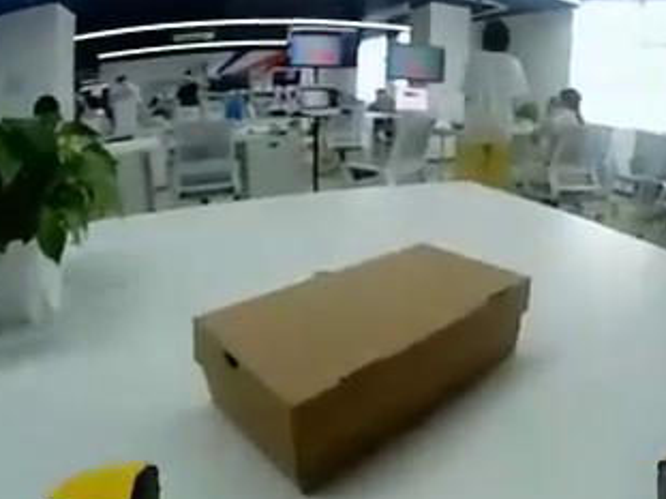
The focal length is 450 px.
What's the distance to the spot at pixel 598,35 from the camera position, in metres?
4.503
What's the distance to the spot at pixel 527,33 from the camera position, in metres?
5.476
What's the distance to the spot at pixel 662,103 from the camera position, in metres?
3.895
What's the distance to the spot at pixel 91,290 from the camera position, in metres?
0.671
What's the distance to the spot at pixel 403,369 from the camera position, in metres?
0.333
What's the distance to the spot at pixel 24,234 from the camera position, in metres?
0.514
